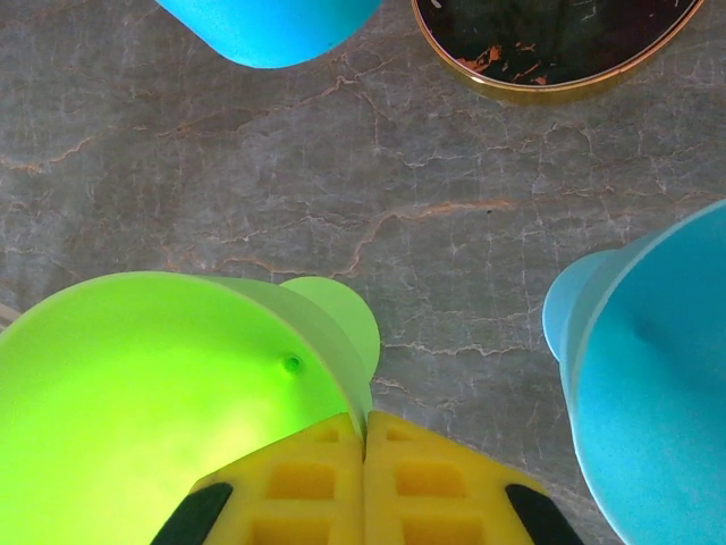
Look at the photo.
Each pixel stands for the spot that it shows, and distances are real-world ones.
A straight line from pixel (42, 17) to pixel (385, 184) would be 34.0 centimeters long.
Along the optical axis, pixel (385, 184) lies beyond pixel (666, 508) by 17.1 centimeters.
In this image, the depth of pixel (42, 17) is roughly 37.1 centimeters.
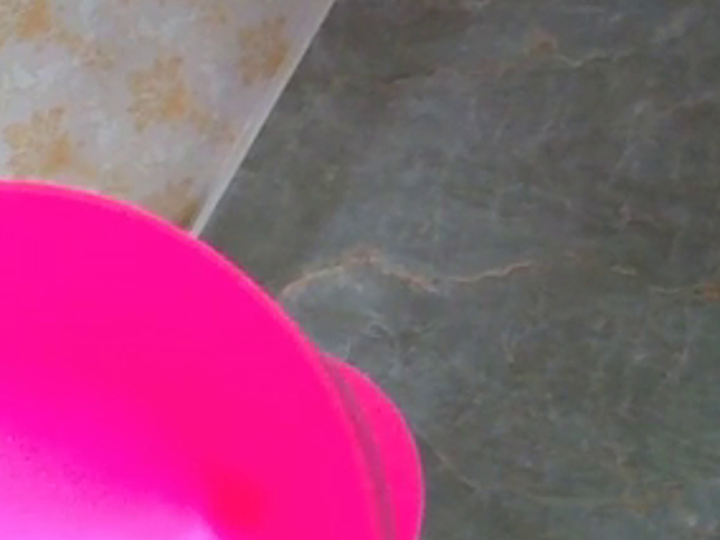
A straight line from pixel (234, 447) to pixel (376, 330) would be 45.2 centimeters long.
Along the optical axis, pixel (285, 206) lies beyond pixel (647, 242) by 15.7 centimeters.
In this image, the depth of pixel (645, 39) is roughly 51.9 centimeters.
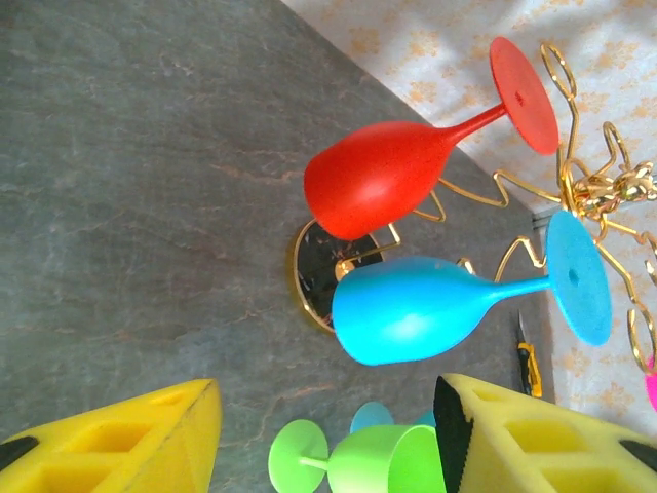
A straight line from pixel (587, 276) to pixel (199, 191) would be 35.5 centimeters long.
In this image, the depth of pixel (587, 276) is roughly 22.8 centimeters.
